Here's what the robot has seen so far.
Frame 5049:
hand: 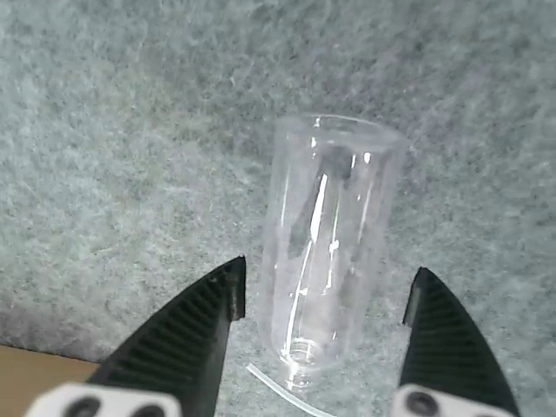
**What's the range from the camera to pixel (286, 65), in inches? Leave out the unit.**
6.1

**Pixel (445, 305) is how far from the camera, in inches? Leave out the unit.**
4.2

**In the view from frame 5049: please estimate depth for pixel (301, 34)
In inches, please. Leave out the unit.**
5.9

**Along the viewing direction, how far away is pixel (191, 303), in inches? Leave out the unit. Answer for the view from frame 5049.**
4.2

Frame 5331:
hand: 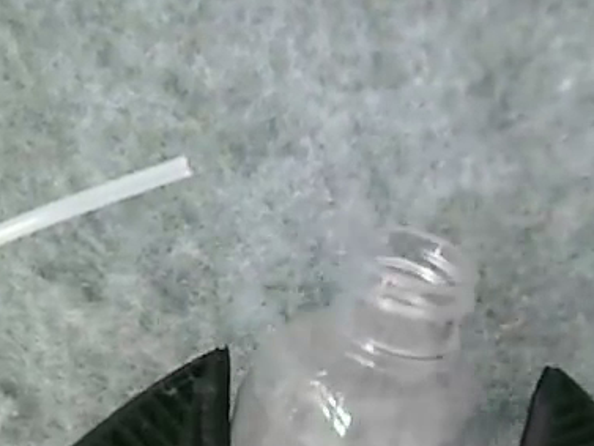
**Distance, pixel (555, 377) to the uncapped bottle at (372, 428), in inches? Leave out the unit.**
1.4

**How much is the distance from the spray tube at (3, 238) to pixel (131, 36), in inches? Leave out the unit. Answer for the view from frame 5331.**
1.8

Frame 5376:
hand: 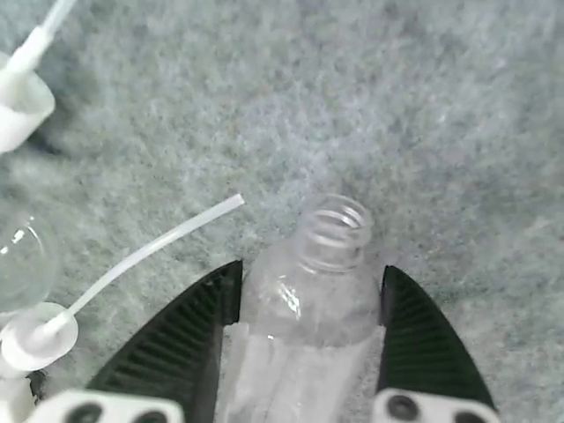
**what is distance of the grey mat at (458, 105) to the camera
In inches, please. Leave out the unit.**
4.3

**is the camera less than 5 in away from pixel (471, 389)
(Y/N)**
Y

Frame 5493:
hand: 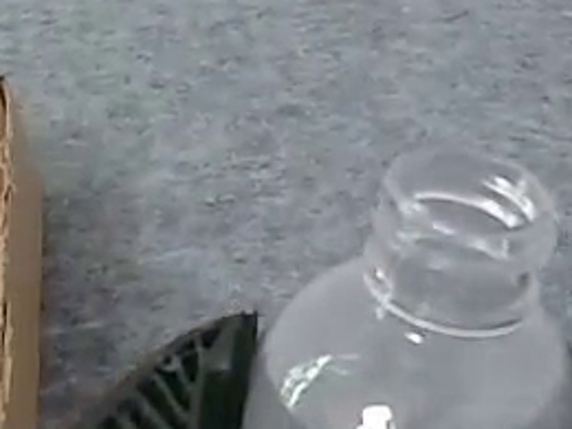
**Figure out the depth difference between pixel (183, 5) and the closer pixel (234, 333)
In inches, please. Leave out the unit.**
13.4

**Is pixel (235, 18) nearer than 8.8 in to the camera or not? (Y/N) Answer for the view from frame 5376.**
Y

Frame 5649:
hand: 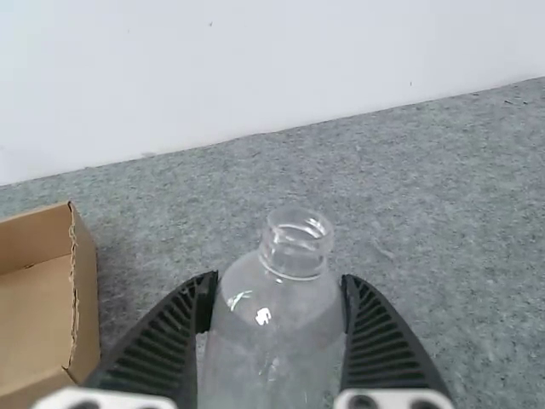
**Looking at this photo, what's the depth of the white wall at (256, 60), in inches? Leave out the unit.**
16.8

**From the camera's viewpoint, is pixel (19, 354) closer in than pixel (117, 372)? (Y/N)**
N

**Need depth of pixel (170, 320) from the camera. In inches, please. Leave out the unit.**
3.9

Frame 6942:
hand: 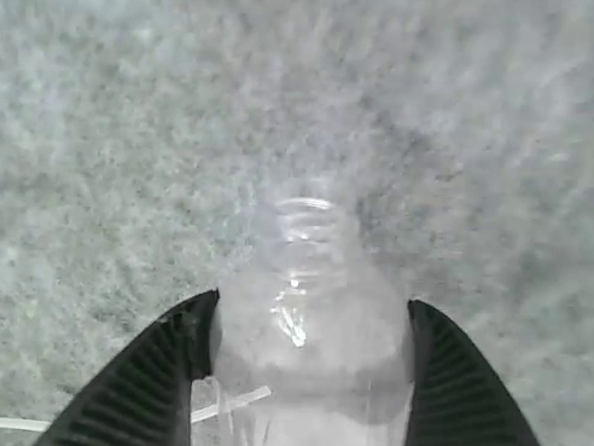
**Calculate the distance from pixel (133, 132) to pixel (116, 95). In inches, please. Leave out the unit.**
0.4

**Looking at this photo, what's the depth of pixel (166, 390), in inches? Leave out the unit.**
4.0

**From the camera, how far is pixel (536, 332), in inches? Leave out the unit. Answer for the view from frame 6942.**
7.1

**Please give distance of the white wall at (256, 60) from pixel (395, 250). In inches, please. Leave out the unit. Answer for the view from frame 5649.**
10.0

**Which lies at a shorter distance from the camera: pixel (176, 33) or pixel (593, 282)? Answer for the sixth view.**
pixel (176, 33)

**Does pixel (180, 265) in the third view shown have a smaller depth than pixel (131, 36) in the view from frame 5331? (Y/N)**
N

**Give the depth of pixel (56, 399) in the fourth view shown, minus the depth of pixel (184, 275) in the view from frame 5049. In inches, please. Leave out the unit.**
5.1

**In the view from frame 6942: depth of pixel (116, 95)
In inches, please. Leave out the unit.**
5.8

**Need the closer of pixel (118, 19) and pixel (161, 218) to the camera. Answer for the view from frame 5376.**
pixel (118, 19)

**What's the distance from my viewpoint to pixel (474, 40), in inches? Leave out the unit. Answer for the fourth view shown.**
16.9

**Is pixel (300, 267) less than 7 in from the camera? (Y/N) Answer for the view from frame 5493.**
N

